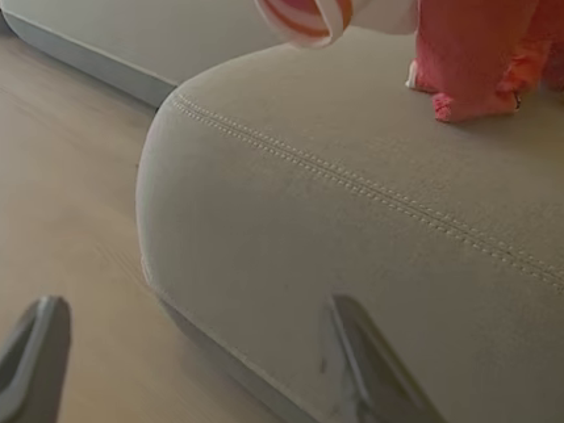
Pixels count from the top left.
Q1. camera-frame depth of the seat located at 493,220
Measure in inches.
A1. 17.9 in

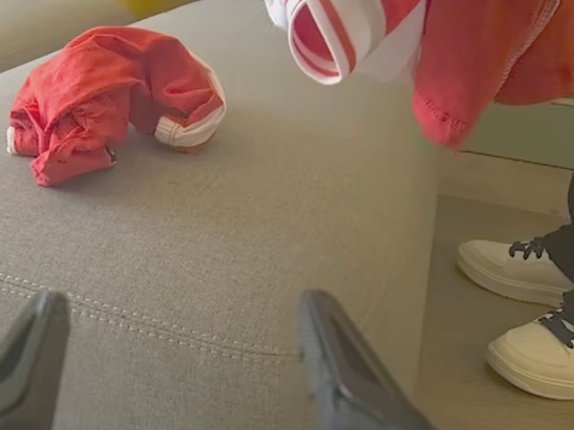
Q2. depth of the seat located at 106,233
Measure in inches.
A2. 15.9 in

